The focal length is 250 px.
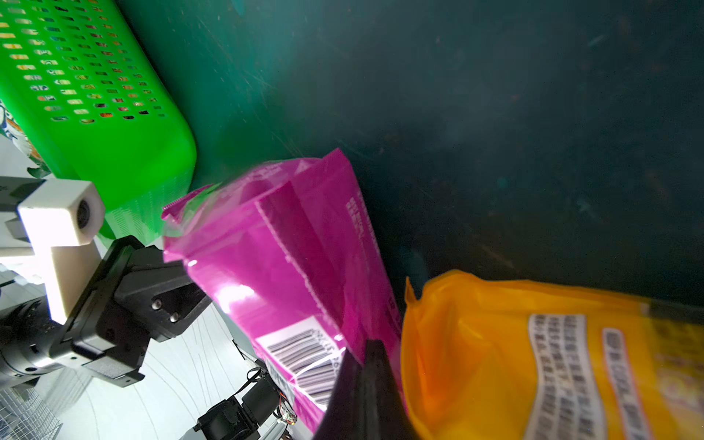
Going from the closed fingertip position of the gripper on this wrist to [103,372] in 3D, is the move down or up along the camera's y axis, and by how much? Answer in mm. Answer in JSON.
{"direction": "down", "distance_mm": 53}

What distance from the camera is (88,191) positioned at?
0.166m

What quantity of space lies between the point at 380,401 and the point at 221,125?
206mm

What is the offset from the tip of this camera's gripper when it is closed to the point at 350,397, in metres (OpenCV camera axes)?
(-0.006, -0.007, -0.030)

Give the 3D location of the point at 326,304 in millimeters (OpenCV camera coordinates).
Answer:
(-8, 26, 78)

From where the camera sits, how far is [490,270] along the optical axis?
9.9cm

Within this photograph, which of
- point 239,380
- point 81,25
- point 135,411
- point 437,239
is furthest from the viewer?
point 239,380

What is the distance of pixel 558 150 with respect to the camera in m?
0.070

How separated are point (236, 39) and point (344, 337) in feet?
0.510

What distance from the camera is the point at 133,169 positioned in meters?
0.202

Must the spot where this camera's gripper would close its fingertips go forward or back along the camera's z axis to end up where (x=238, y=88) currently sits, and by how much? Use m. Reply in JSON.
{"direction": "forward", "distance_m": 0.063}

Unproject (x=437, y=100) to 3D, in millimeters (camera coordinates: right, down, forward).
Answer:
(29, -37, 85)

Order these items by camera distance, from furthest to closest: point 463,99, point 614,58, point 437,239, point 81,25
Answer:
point 81,25 → point 437,239 → point 463,99 → point 614,58

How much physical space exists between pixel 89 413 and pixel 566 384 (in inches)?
36.06

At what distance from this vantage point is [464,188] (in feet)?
0.304

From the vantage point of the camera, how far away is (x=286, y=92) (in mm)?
130

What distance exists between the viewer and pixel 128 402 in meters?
0.606

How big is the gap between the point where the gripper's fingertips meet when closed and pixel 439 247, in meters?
0.054

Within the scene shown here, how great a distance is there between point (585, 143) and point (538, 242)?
32 millimetres

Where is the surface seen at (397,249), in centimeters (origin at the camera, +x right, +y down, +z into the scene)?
(2.3, 1.6, 12.8)

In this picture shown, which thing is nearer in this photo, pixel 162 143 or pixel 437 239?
pixel 437 239

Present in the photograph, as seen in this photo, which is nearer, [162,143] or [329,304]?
[329,304]

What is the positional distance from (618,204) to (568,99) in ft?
0.099

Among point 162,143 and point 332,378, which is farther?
point 162,143

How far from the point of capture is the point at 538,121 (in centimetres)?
7.0

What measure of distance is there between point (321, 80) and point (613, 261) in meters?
0.122

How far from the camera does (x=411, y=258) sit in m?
0.125
